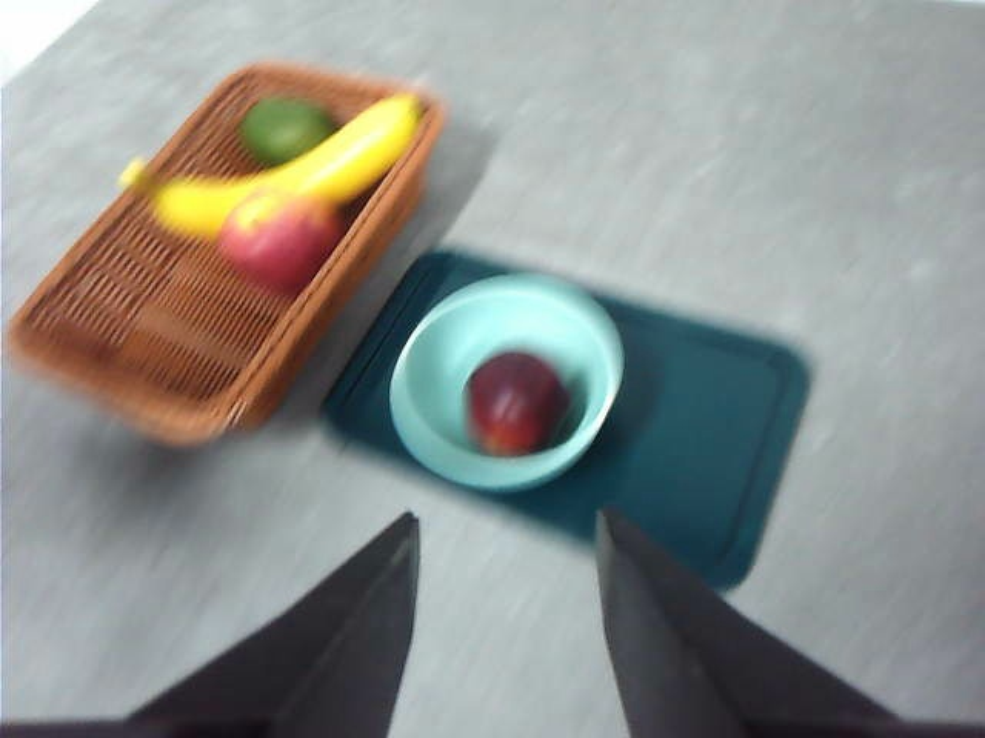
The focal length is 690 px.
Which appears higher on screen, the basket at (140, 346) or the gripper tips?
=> In the photo, the basket at (140, 346) appears higher than the gripper tips.
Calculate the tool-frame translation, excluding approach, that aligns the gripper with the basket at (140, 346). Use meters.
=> Aligning the claw with the basket at (140, 346) in the gripper's frame takes 0.253 m to the left and 0.090 m down.
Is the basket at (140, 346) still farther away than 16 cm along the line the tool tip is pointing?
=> yes
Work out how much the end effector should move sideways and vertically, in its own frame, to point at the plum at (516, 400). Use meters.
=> The alignment correction needed for the plum at (516, 400) in the end effector's frame is 0.006 m to the right and 0.076 m down.
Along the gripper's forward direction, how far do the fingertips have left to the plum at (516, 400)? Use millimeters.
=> Approximately 228 mm.
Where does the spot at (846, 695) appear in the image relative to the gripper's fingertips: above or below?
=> The spot at (846, 695) appears below the gripper's fingertips in the image.
